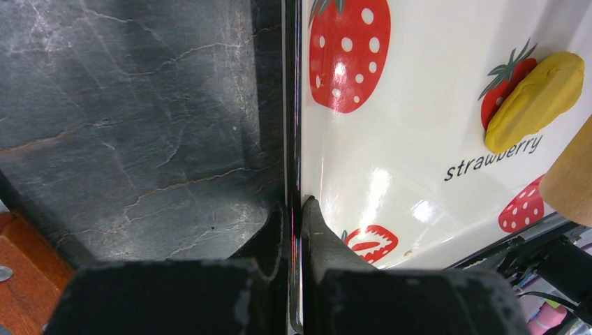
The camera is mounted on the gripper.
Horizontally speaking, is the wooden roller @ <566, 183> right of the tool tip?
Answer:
Yes.
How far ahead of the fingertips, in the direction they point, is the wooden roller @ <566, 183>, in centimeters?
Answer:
Something like 1.6 centimeters.
